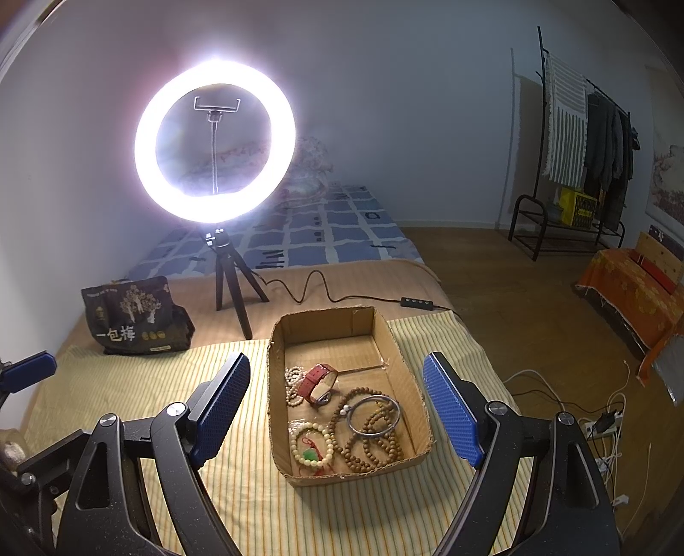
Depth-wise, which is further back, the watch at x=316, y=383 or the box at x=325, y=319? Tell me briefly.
The box.
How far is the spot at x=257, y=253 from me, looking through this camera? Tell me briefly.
Close to 77.7 centimeters.
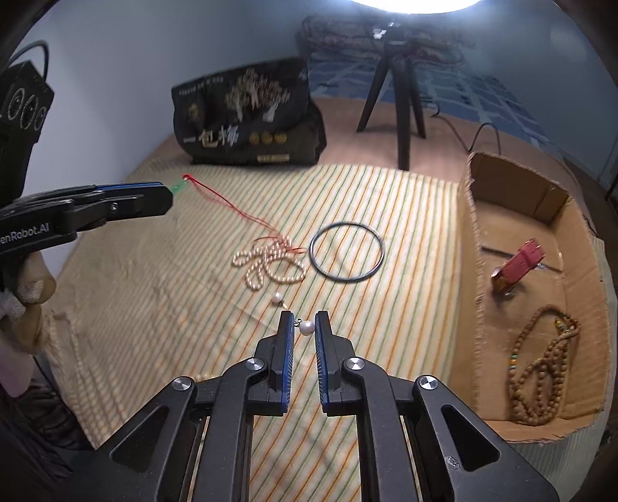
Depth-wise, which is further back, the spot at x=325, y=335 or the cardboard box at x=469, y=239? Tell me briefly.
The cardboard box at x=469, y=239.
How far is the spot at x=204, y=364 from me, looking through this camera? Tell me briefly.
Close to 17.8 centimeters.
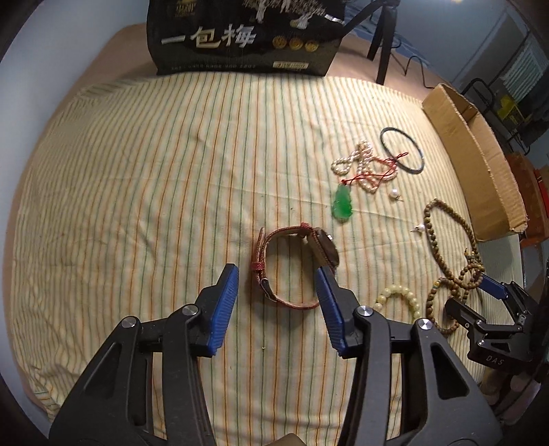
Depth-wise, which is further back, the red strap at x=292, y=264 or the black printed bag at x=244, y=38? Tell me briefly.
The black printed bag.
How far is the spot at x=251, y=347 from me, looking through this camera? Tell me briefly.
Close to 12.5 centimeters.
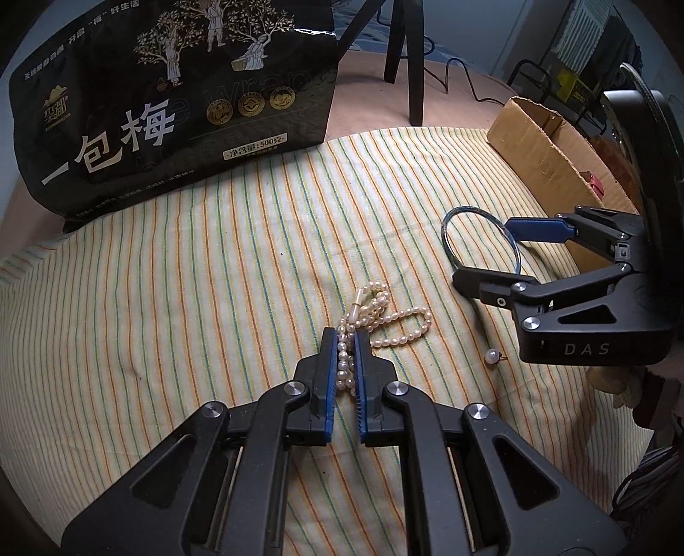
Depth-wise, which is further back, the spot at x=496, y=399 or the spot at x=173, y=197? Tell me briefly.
The spot at x=173, y=197.
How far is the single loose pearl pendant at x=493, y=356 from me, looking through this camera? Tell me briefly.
Close to 12.5 centimeters.
